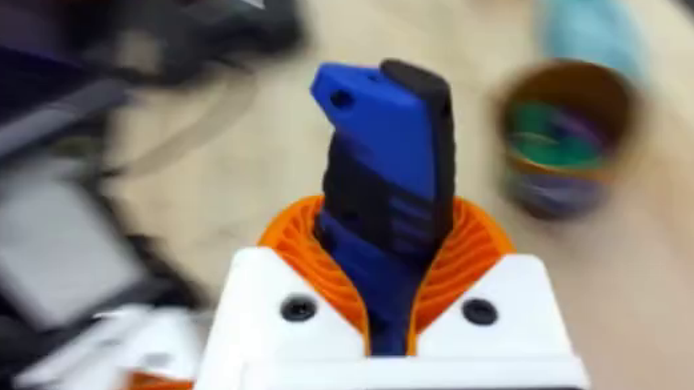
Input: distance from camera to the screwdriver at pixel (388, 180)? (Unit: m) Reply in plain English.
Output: From the viewpoint of this photo, the screwdriver at pixel (388, 180) is 0.154m away.
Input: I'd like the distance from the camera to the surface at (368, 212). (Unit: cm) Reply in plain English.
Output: From where the picture was taken, the surface at (368, 212) is about 16.3cm away.
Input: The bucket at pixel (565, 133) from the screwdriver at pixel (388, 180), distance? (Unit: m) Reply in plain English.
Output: Between the bucket at pixel (565, 133) and the screwdriver at pixel (388, 180), the distance is 0.426m.
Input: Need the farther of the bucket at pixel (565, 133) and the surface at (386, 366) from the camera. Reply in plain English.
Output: Seen from the camera, of the bucket at pixel (565, 133) and the surface at (386, 366) the further one is the bucket at pixel (565, 133).
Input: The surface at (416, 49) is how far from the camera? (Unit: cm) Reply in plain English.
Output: From the lens, the surface at (416, 49) is about 67.2cm away.
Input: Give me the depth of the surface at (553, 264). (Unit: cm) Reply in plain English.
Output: The surface at (553, 264) appears at a camera distance of 47.1cm.
